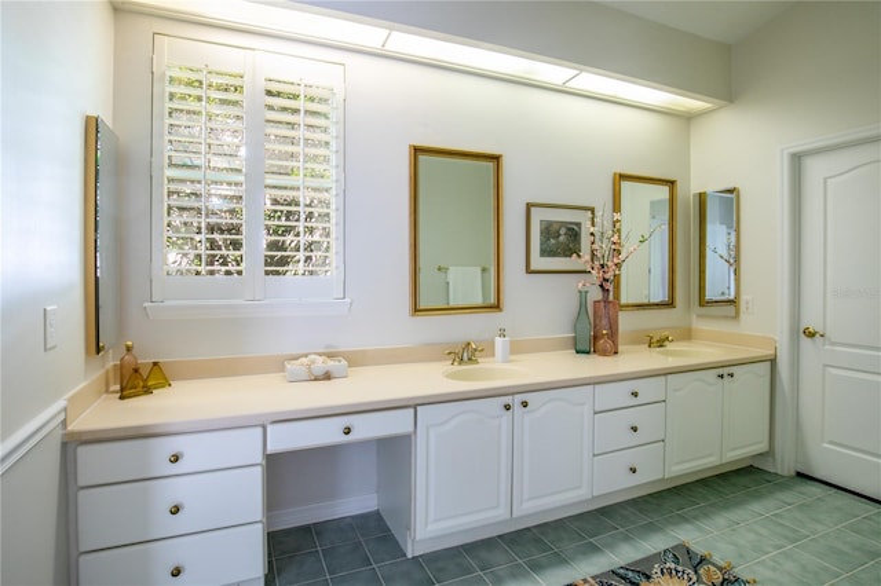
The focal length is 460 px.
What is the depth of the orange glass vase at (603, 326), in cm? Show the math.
Edge pixels: (613, 299), (612, 353)
True size ≈ 34.1 cm
Size in pixels = √((613 - 612)² + (353 - 299)²) = 54 px
Distance from the camera = focal length · true size / size in pixels = 460 · 34.1 / 54 = 290.5 cm
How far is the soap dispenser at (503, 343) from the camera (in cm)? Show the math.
Edge pixels: (502, 327), (502, 362)
True size ≈ 19.9 cm
Size in pixels = 362 - 327 = 35 px
Distance from the camera = focal length · true size / size in pixels = 460 · 19.9 / 35 = 261.5 cm
